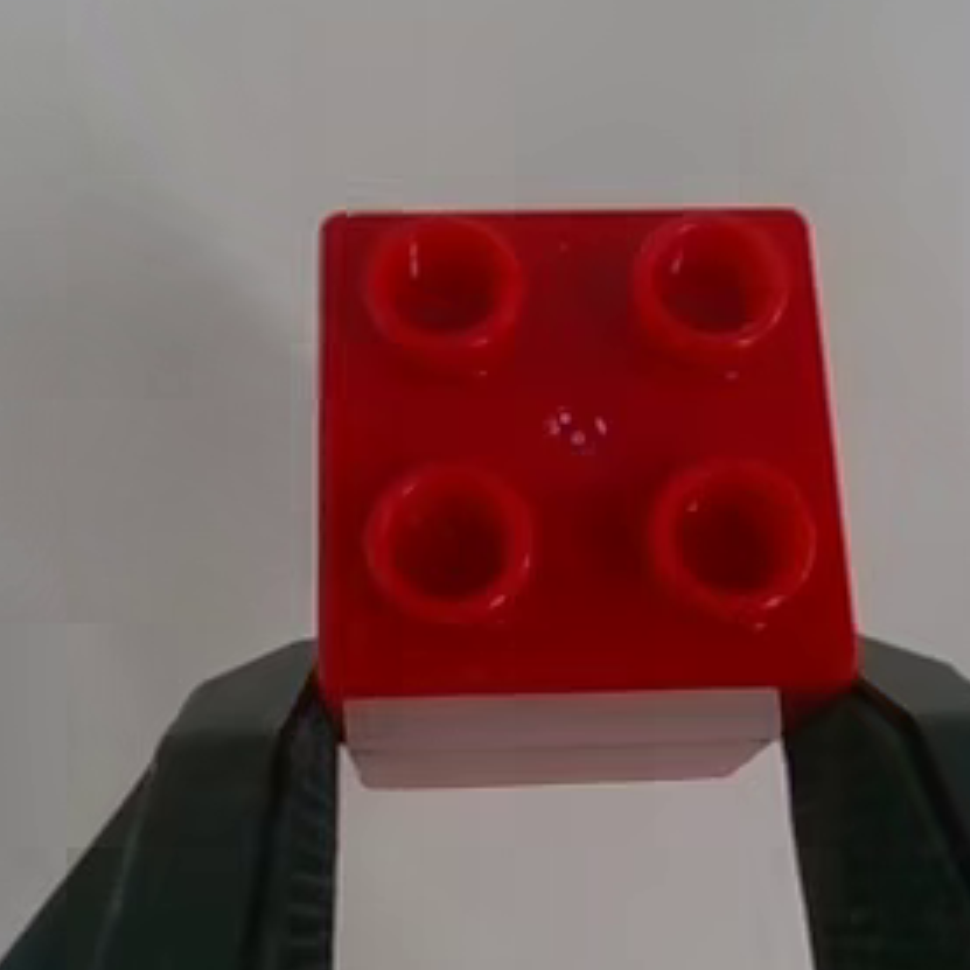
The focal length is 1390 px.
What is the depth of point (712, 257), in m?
0.089
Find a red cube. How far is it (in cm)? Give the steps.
Location: (579, 456)
Edges: (322, 500), (843, 494)
Apparent size = sqrt((843 - 322)^2 + (500 - 494)^2) = 521 px
True size ≈ 3.2 cm
Depth = focal length * true size / apparent size = 1390 * 3.2 / 521 = 8.5 cm
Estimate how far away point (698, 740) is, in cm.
9.7
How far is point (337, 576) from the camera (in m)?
0.083
